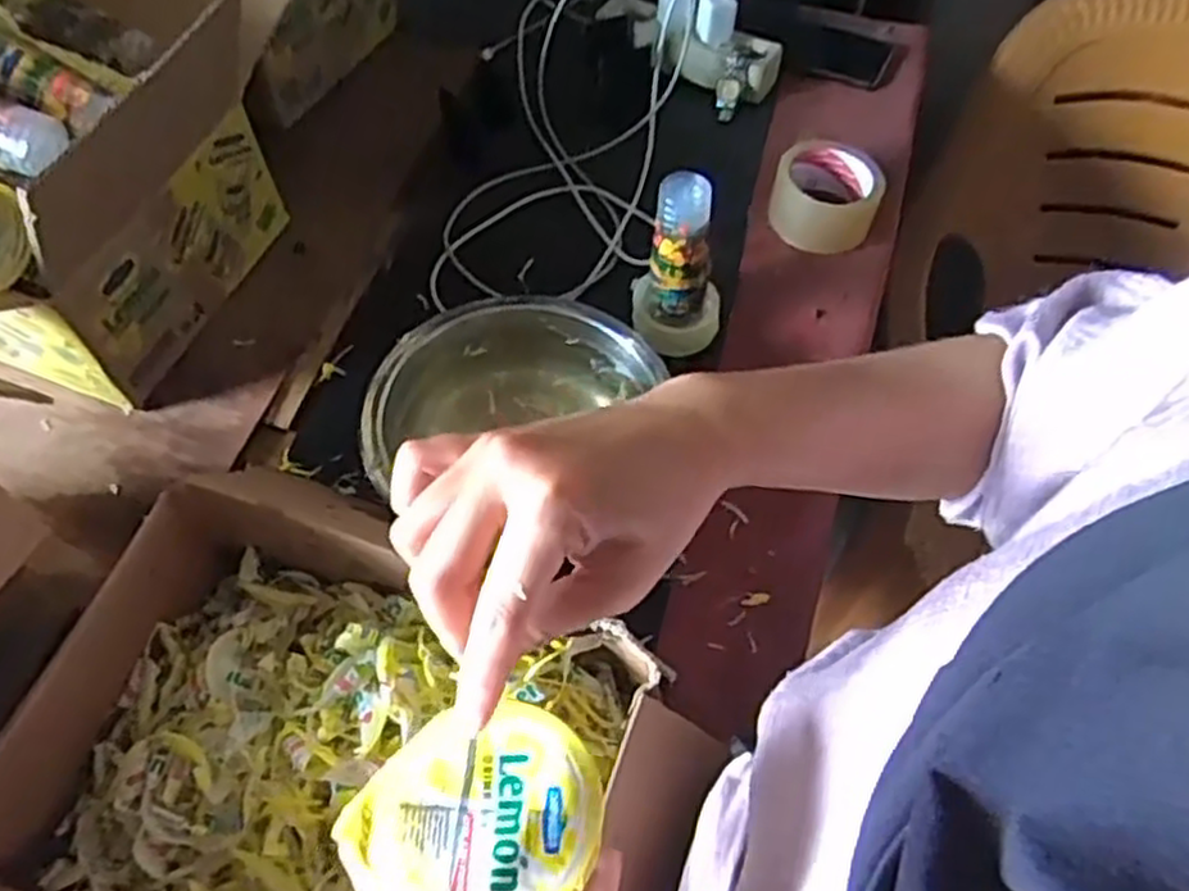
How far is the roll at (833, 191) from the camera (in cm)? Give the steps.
Opposite edges: (769, 196), (883, 196)
Real span ≈ 10.7 cm
Span in the image = 883 − 769 = 114 px
Focal length ≈ 890 px
Depth = focal length × real span / span in the image = 890 × 10.7 / 114 = 83.5 cm
